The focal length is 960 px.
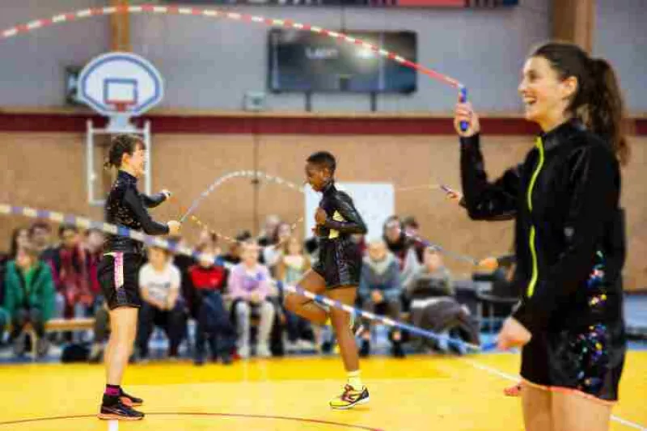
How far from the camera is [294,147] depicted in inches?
673

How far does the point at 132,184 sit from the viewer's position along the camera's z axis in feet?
21.5

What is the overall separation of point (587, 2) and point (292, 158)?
231 inches

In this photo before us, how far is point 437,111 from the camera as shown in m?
17.4

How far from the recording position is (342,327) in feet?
23.5

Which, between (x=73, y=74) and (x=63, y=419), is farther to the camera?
(x=73, y=74)

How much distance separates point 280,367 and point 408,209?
7661 mm

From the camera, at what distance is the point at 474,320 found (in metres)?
11.1

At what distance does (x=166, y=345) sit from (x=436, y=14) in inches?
330

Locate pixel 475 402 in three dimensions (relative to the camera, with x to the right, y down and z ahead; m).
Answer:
(1.19, 1.47, 7.56)

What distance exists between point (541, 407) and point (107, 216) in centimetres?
427

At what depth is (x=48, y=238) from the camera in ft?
45.4

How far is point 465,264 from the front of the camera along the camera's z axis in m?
17.1

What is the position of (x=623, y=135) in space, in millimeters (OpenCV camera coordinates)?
(957, -256, 3066)

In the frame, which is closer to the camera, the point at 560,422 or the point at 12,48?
the point at 560,422

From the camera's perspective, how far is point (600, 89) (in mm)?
3055

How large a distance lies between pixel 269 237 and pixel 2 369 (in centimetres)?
390

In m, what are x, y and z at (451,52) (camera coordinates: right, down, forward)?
(2.33, -2.96, 17.42)

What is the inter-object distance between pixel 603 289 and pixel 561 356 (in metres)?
0.24

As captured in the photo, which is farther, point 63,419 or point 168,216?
point 168,216

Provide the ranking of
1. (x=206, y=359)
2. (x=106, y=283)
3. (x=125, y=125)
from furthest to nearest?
(x=125, y=125), (x=206, y=359), (x=106, y=283)

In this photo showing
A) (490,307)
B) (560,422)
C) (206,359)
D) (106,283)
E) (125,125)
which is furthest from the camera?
(125,125)

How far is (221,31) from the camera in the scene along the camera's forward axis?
17.0 metres
